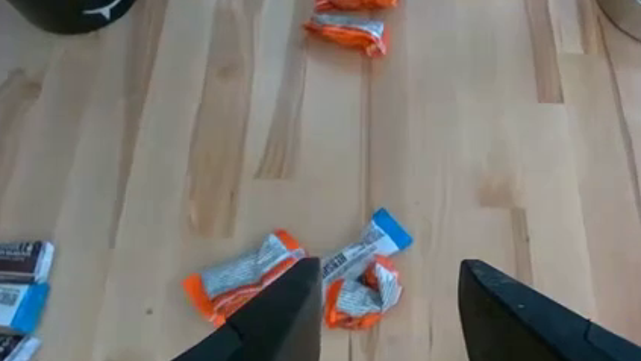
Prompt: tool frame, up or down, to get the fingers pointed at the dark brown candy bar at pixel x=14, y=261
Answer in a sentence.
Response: In gripper coordinates, pointing straight at the dark brown candy bar at pixel x=14, y=261 requires the gripper to move down.

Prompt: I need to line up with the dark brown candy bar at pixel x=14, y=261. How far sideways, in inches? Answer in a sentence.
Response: Measured left/right from the fingertips, the dark brown candy bar at pixel x=14, y=261 sits 9.9 inches to the left.

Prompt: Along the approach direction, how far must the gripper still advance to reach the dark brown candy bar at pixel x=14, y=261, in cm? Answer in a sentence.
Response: Along the gripper's pointing direction, the dark brown candy bar at pixel x=14, y=261 lies ahead of the fingertips by 21.0 centimetres.

